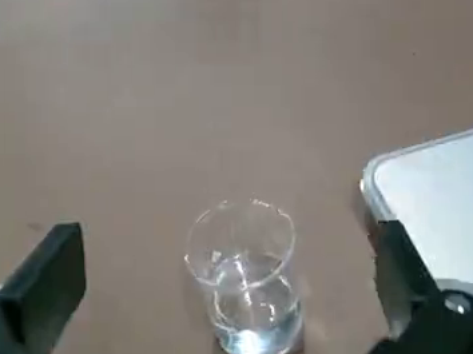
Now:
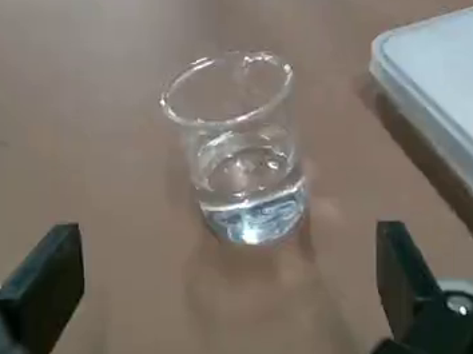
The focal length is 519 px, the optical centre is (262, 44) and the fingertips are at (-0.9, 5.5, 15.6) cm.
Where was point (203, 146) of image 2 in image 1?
[216, 272]
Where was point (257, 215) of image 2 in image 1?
[261, 338]
